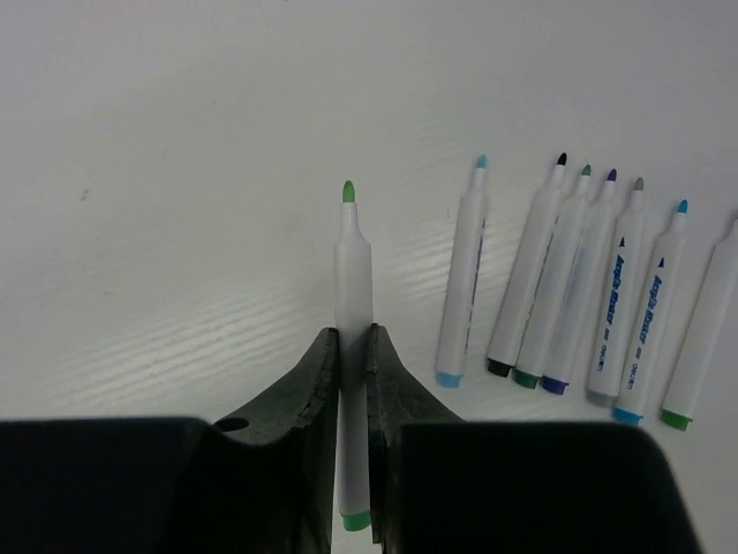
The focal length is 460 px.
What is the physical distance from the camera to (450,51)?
231 millimetres

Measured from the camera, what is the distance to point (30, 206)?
0.740 ft

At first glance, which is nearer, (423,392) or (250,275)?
(423,392)

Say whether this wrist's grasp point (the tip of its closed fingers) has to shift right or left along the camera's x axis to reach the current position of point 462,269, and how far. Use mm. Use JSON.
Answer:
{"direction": "right", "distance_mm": 50}

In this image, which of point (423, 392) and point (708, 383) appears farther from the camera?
point (708, 383)

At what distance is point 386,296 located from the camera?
22.3 centimetres

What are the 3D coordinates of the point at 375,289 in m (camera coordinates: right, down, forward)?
(0.002, 0.004, 0.223)

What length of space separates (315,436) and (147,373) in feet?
0.609

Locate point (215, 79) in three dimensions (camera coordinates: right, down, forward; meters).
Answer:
(-0.079, -0.102, 0.230)

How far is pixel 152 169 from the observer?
22.7 cm

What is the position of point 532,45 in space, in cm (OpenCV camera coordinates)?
(8.2, -12.0, 23.1)

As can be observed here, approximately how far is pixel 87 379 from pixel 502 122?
24.1 cm

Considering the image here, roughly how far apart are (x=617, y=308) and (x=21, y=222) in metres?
0.296

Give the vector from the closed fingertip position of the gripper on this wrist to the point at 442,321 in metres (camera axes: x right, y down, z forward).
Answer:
(0.040, 0.001, 0.072)

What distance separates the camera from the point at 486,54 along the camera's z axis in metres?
0.231

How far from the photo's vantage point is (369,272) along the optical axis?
145 mm

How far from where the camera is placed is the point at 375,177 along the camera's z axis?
0.227m

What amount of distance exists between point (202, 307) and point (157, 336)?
2.6cm

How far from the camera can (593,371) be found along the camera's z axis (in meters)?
0.217

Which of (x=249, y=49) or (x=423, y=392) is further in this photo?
(x=249, y=49)

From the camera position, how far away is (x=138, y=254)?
22.4cm

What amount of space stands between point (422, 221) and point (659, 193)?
0.392ft

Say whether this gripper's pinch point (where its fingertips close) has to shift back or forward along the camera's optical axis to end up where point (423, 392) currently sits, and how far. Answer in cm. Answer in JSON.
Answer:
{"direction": "back", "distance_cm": 5.6}

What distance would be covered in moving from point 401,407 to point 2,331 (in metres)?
0.232

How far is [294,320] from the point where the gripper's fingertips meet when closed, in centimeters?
8.0
